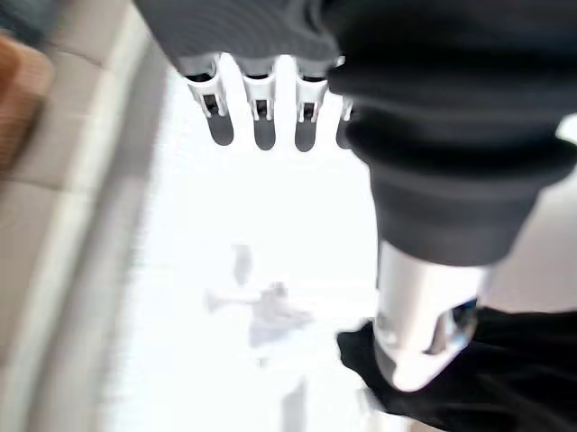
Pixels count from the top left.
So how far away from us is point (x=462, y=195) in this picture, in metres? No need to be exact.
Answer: About 0.08 metres
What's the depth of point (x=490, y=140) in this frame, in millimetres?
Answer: About 76 millimetres
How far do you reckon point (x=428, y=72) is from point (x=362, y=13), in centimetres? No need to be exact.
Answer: About 2 centimetres
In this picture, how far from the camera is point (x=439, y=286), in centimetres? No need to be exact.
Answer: About 12 centimetres
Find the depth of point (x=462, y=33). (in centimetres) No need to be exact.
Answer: About 6 centimetres
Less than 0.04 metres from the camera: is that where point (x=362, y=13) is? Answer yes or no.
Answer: No
